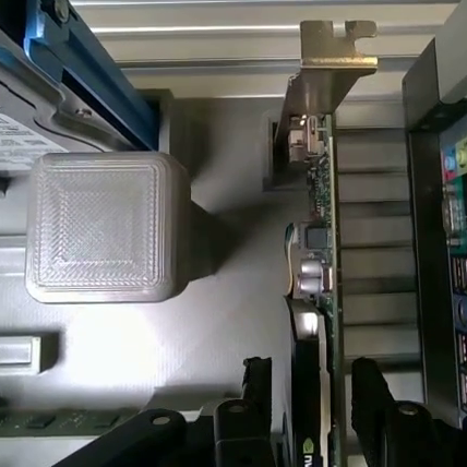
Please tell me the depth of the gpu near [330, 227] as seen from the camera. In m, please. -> 0.144 m.
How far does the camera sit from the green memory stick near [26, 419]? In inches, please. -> 7.7 in.
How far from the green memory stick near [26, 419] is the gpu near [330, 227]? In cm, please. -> 17.0 cm.
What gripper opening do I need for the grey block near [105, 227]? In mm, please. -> 30 mm.
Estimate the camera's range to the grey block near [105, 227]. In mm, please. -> 79 mm.
